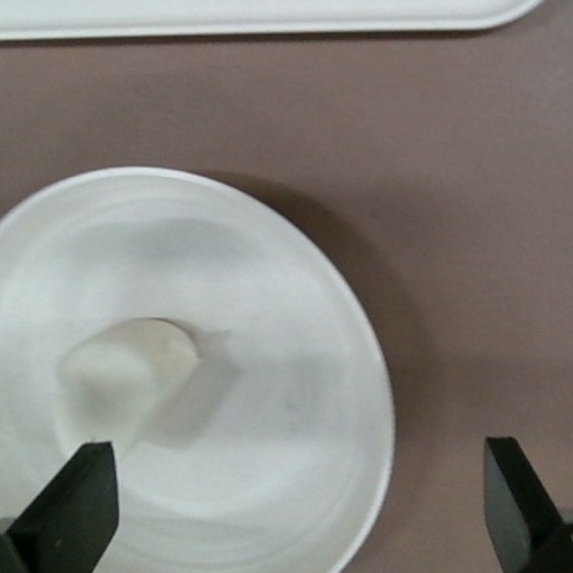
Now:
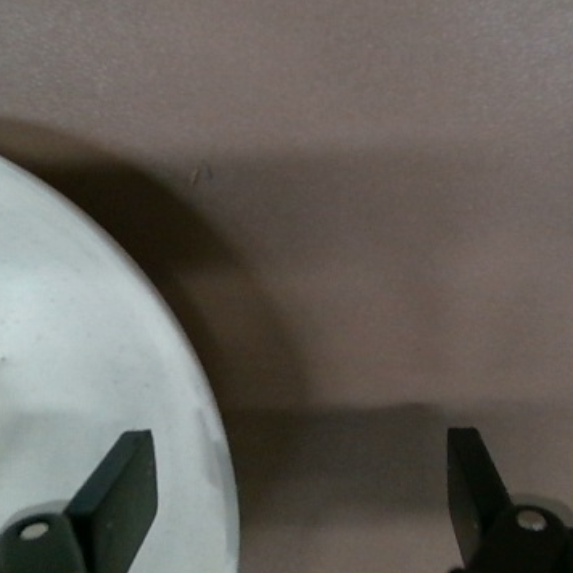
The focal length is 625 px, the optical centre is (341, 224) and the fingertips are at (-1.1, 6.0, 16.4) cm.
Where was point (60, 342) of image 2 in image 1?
[267, 321]
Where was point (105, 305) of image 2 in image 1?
[301, 298]
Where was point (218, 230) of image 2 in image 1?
[377, 250]
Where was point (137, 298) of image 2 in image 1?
[327, 294]
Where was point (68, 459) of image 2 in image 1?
[265, 400]
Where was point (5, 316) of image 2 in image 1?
[232, 302]
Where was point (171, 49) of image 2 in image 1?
[352, 133]
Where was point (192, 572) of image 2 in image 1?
[353, 475]
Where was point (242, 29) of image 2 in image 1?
[399, 123]
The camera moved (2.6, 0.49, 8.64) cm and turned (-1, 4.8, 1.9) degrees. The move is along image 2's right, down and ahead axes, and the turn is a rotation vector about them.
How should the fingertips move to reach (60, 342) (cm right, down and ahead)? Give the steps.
In image 1: (267, 321)
Lens distortion: small
Without the rotation = (267, 321) rotated by (1, -4.8, -1.9) degrees = (217, 314)
Parallax in x = 217 − 60 = 157 px
Pixels from centre = 217 − 341 = -124 px
Depth = (focal length × move right − pixels from centre × move ahead) ÷ parallax = (625 × 2.6 − (-124) × 8.64) ÷ 157 = (1625 − (-1071.36)) ÷ 157 = 2696.36 ÷ 157 = 17.2 cm
Right of the camera = (x − centre x) × depth ÷ focal length = (60 − 341) × 17.2 ÷ 625 = -7.7 cm
Down from the camera = (y − centre y) × depth ÷ focal length = (342 − 224) × 17.2 ÷ 625 = 3.2 cm
From the fingertips = (right, down, depth) − fingertips = (-7.7, 3.2, 17.2) − (-1.1, 6.0, 16.4) = (-6.6, -2.8, 0.8) cm
Between the fingers? no
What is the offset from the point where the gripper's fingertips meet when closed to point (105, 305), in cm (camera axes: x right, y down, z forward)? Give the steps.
In image 1: (301, 298)
Lens distortion: small
Without the rotation = (301, 298) rotated by (1, -4.8, -1.9) degrees = (250, 290)
Parallax in x = 250 − 105 = 145 px
Pixels from centre = 250 − 341 = -91 px
Depth = (focal length × move right − pixels from centre × move ahead) ÷ parallax = (625 × 2.6 − (-91) × 8.64) ÷ 145 = (1625 − (-786.24)) ÷ 145 = 2411.24 ÷ 145 = 16.6 cm
Right of the camera = (x − centre x) × depth ÷ focal length = (105 − 341) × 16.6 ÷ 625 = -6.3 cm
Down from the camera = (y − centre y) × depth ÷ focal length = (305 − 224) × 16.6 ÷ 625 = 2.2 cm
From the fingertips = (right, down, depth) − fingertips = (-6.3, 2.2, 16.6) − (-1.1, 6.0, 16.4) = (-5.2, -3.8, 0.2) cm
Between the fingers? no
